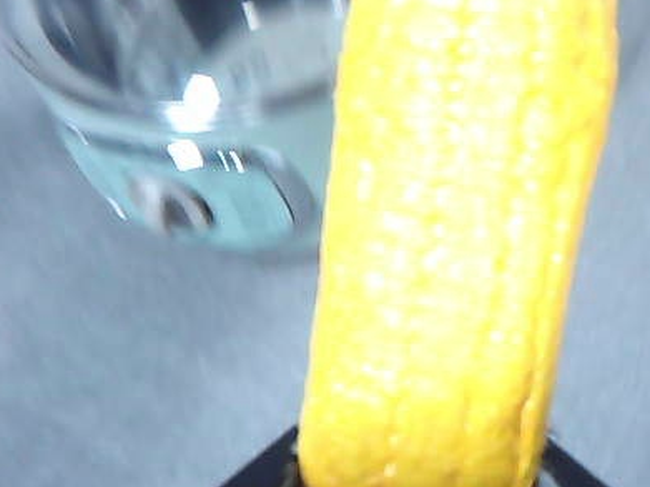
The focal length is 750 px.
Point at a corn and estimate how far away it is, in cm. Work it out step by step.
Position in the image: (453, 273)
Edges: (321, 252), (571, 279)
Span in pixels = sqrt((571 - 321)^2 + (279 - 252)^2) = 251 px
True span: about 4.4 cm
Depth = focal length * true span / span in pixels = 750 * 4.4 / 251 = 13.1 cm
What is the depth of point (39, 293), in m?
0.441
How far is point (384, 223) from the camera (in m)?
0.124
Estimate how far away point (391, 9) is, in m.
0.119
